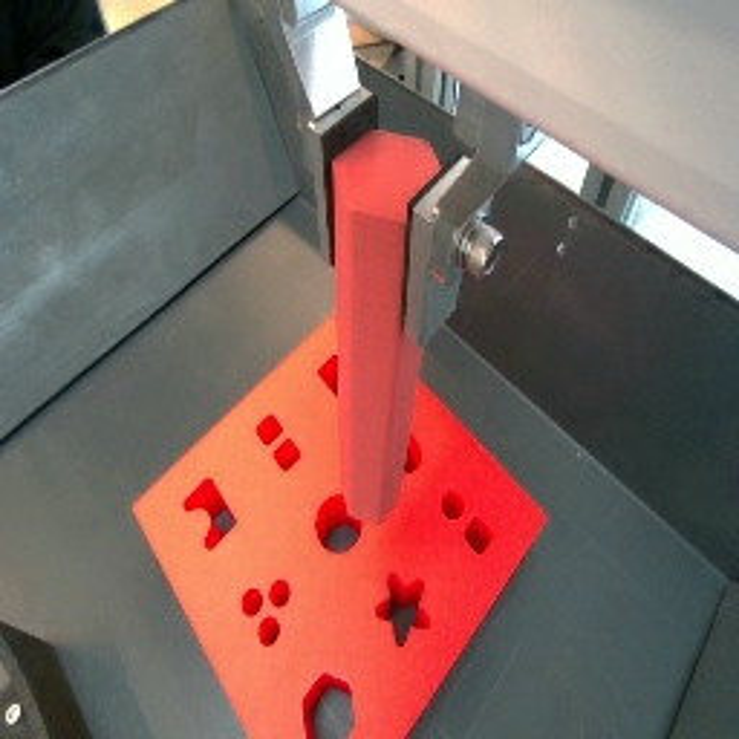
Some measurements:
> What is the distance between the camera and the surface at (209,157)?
0.520 metres
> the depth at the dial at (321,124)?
I don't see a dial.
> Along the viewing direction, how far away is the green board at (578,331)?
I can't see the green board here.
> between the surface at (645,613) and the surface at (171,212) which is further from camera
the surface at (171,212)
